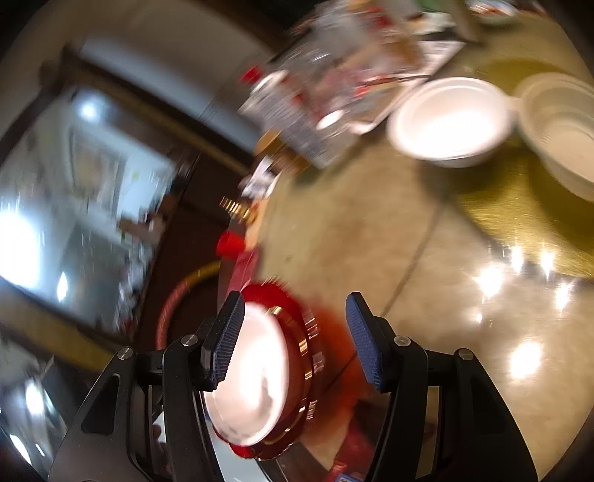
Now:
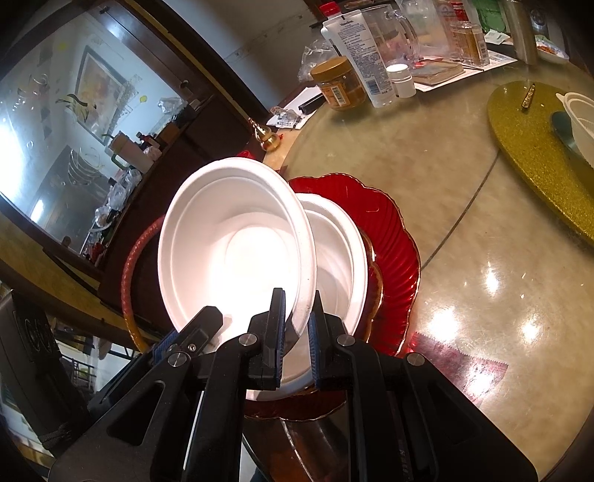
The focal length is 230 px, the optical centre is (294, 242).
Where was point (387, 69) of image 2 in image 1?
[321, 125]
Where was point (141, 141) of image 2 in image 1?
[144, 216]
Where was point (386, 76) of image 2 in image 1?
[320, 136]
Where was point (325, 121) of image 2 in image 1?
[287, 186]
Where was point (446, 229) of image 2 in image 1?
[390, 296]
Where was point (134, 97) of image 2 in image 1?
[128, 172]
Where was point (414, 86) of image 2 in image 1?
[355, 130]
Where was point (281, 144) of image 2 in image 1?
[257, 215]
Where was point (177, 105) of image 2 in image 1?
[168, 174]
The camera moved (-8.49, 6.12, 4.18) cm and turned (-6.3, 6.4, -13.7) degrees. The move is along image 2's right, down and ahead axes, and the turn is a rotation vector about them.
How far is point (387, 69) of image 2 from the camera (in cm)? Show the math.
In image 1: (321, 125)
Lens distortion: too large to triangulate
Estimated depth ≈ 24.5 cm
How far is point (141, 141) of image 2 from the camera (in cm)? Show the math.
In image 1: (144, 216)
Lens distortion: too large to triangulate
Estimated depth ≈ 88.7 cm
